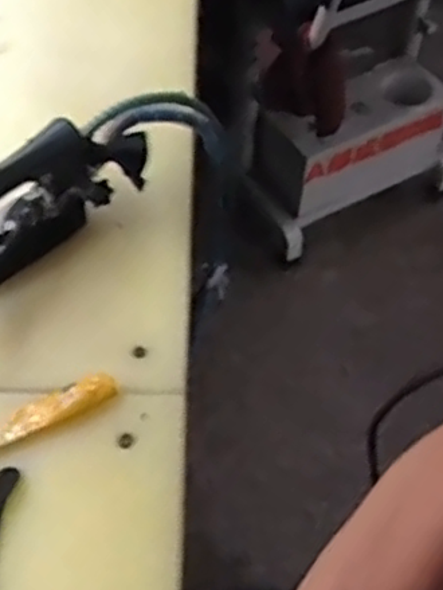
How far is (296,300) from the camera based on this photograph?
5.362 feet

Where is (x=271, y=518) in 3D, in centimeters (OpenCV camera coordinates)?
(7.7, 35.0, 138.2)

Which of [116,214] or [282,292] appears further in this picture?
[282,292]

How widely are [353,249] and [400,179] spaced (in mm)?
163

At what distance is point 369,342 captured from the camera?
1.52 meters

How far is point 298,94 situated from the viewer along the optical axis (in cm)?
128.6

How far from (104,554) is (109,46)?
0.52 metres

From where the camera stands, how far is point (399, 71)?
149.3 cm

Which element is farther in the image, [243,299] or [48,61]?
[243,299]

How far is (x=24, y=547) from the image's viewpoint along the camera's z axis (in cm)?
59.7

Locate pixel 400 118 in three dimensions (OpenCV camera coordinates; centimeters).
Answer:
(31.2, -30.9, 149.5)

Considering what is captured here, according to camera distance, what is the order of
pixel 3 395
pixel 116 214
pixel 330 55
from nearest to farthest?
1. pixel 3 395
2. pixel 116 214
3. pixel 330 55

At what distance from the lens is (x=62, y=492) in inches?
24.26

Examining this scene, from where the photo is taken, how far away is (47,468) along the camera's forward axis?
0.62m

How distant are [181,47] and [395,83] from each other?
2.367 feet

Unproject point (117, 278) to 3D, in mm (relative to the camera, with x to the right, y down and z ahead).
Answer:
(-88, -14, 710)

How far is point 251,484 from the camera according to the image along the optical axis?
1397mm

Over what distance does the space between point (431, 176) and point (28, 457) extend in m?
1.22

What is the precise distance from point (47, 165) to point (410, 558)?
43.3cm

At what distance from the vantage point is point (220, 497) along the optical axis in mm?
1373

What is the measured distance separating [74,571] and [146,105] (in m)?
0.38

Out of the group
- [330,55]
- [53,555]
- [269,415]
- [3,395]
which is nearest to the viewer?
[53,555]

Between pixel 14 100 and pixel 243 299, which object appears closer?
pixel 14 100
